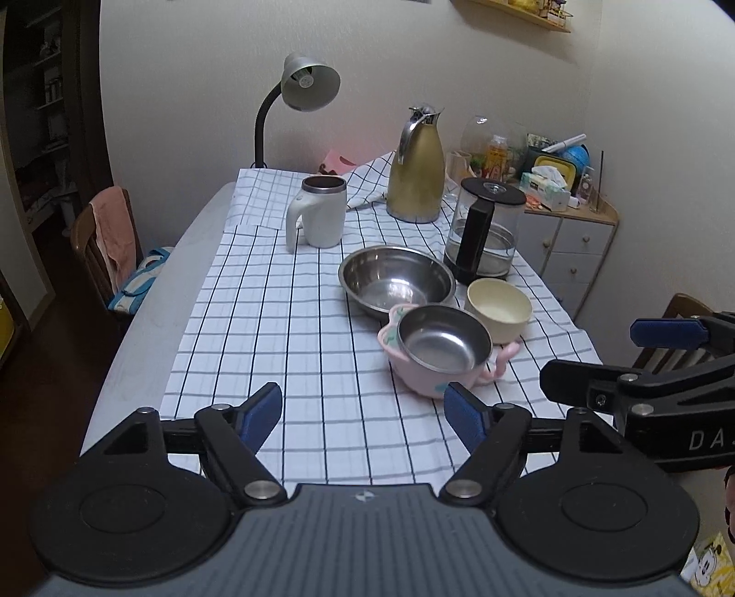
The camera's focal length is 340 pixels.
Prompt: What's the depth of the pink towel near <112, 239> in this frame? In centimetres, please. Digits only.
Response: 92.2

Prompt: Hey, which is nearer the camera, the cluttered cabinet near <570, 229> or the white mug near <319, 211>?
Response: white mug

Prompt: Which object, the point at <162, 334> or the gold thermos jug near <415, 169>, has more distance to the camera?
Response: gold thermos jug near <415, 169>

Prompt: Checking: how far is the steel liner near <440, 348> from my camera right now? In centimetres, please. Digits only.
Response: 46.1

Prompt: I'd like the distance from the camera to the desk lamp near <302, 87>. In centimetres, please. Digits only.
Response: 68.9

Prompt: Compute the depth of the large steel bowl near <397, 280> in camera coordinates. In centimetres, please. Digits only.
Response: 60.5

